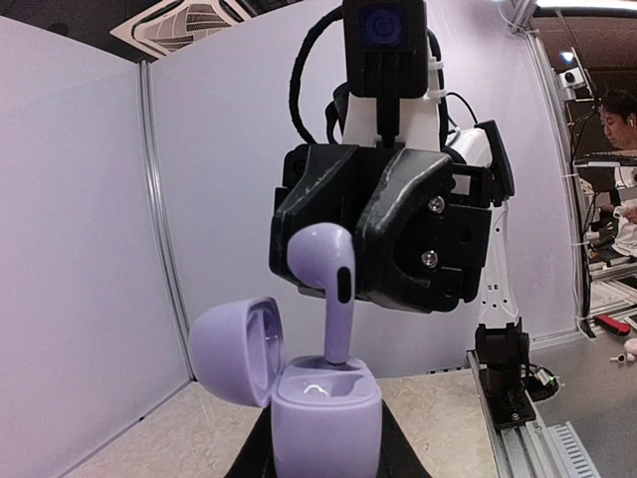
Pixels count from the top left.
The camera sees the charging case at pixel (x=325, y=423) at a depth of 0.057 m.
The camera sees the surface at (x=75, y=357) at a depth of 0.573 m.
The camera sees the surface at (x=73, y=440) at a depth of 0.501 m.
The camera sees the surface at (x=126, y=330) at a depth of 0.736 m.
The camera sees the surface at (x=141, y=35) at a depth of 2.084 m.
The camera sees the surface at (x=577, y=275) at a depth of 0.644 m.
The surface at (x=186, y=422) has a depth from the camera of 0.642 m.
